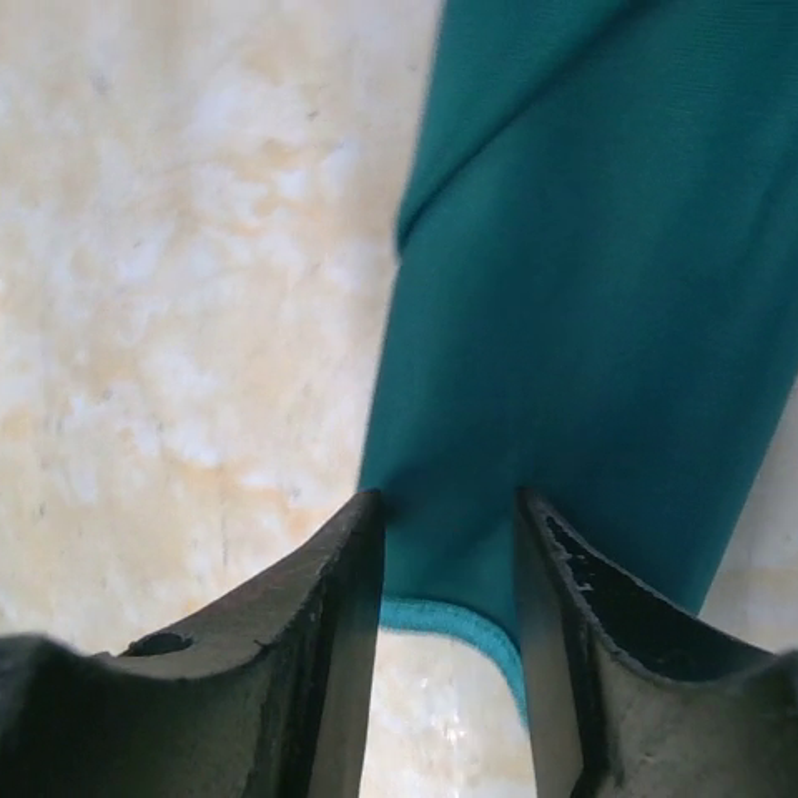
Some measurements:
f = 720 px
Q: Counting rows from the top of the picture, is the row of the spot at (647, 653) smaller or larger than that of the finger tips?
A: larger
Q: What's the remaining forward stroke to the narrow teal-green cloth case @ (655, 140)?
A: 1.2 inches
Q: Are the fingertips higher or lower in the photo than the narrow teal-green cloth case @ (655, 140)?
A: lower
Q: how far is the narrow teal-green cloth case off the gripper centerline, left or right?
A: right by 1.4 inches
